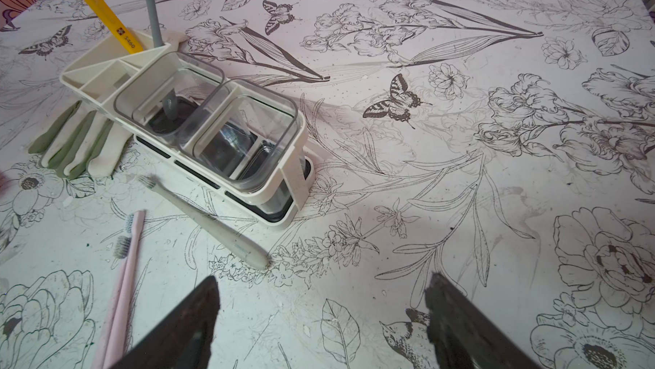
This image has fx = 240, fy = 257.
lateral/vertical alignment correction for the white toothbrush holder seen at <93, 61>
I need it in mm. The offset is 228 millimetres to the left and 53 millimetres up.
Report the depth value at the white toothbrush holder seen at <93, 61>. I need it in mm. About 241 millimetres.
